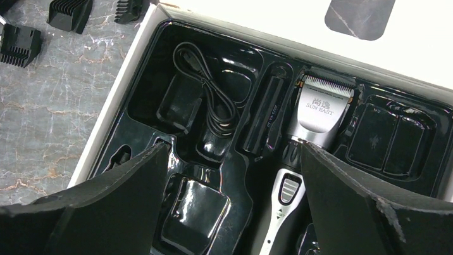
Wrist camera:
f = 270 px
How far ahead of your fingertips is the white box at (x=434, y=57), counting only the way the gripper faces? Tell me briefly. Estimated 7.3 centimeters.
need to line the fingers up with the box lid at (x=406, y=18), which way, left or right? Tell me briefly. Right, that's it.
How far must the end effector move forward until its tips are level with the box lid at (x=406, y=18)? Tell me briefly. Around 10.3 centimeters to go.
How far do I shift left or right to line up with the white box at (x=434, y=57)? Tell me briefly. 14.2 centimeters to the right, more or less.
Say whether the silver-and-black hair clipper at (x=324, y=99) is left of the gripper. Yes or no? No
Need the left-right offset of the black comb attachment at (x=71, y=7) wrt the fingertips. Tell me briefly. 20.1 centimeters to the left or so.
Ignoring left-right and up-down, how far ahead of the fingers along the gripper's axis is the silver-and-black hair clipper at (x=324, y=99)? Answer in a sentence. That'd be 7.0 centimeters.
